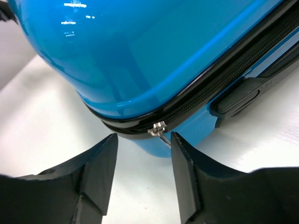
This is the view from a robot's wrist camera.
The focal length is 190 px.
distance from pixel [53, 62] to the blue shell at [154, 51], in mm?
about 65 mm
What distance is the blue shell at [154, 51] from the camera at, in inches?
about 4.7 in
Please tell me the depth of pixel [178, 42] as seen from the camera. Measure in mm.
about 123 mm
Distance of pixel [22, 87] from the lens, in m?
about 0.605 m
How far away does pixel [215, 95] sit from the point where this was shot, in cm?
about 16.6 cm
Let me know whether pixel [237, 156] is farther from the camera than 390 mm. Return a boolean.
false
